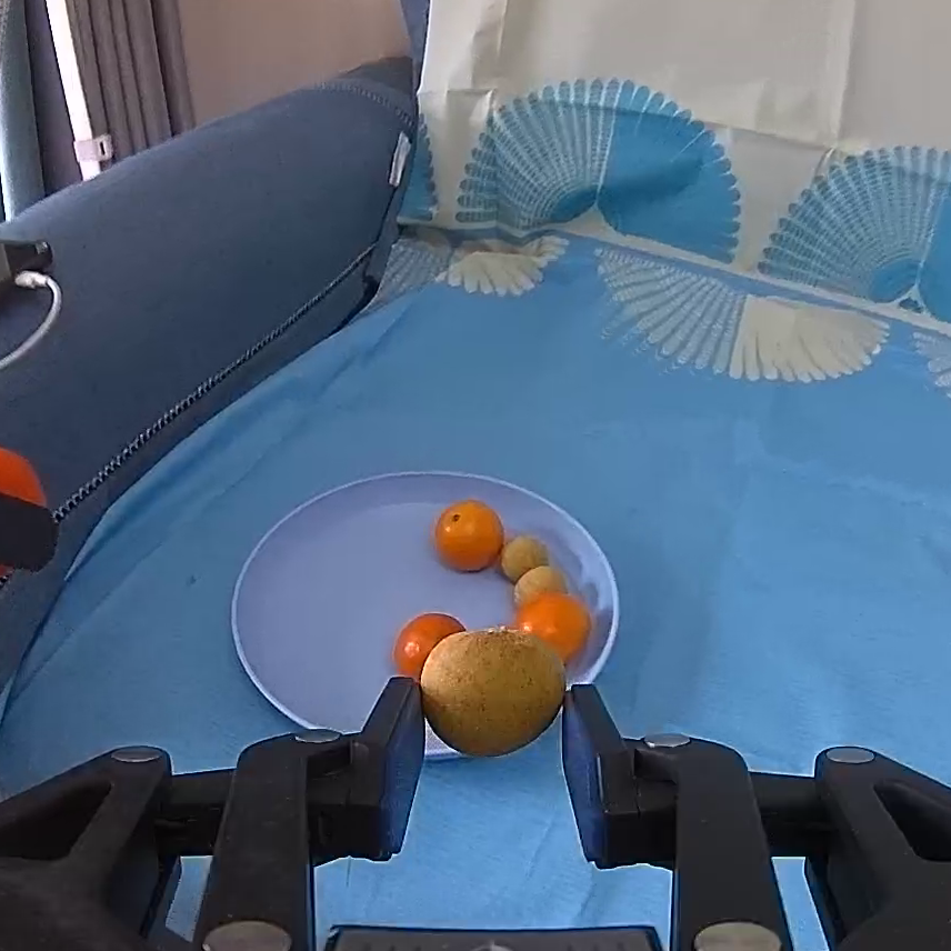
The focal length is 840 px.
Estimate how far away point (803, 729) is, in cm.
37.7
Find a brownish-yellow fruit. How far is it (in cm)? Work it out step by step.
Pixel: (493, 687)
Edge pixels: (486, 630), (500, 755)
Size in the image = √((500 − 486)² + (755 − 630)²) = 126 px
Real size ≈ 2.0 cm
Depth = focal length × real size / size in the image = 840 × 2.0 / 126 = 13.3 cm
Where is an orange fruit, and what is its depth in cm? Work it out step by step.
Pixel: (469, 531)
Edge pixels: (452, 504), (484, 568)
Size in the image = √((484 − 452)² + (568 − 504)²) = 72 px
Real size ≈ 3.8 cm
Depth = focal length × real size / size in the image = 840 × 3.8 / 72 = 44.3 cm
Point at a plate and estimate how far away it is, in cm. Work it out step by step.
Pixel: (333, 582)
Edge pixels: (233, 631), (603, 554)
Size in the image = √((603 − 233)² + (631 − 554)²) = 378 px
Real size ≈ 19.7 cm
Depth = focal length × real size / size in the image = 840 × 19.7 / 378 = 43.8 cm
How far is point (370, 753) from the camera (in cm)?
10.2
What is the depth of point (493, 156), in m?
0.707
